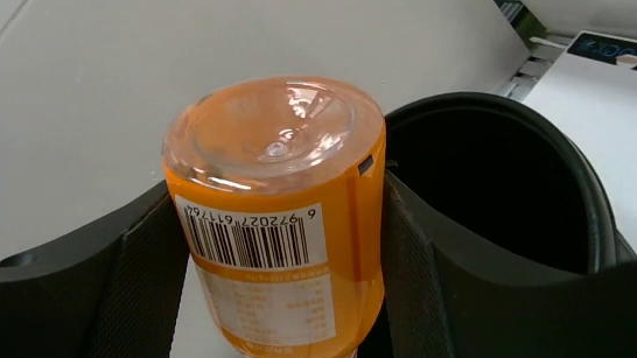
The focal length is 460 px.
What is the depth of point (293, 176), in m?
0.106
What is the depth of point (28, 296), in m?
0.061
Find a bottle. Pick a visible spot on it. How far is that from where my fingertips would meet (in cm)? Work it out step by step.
Where the fingertips would meet: pixel (287, 180), depth ≈ 14.9 cm
Bottle: pixel (274, 160), depth ≈ 11.3 cm
Ahead = object depth - fingertip depth = 11.3 - 14.9 = -3.6 cm
Right of the fingertips ≈ -0.2 cm
Down from the fingertips ≈ -0.9 cm
Distance = √(ahead² + right² + down²) = √((-3.6)² + (-0.2)² + (-0.9)²) = 3.7 cm
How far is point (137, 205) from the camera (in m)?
0.112
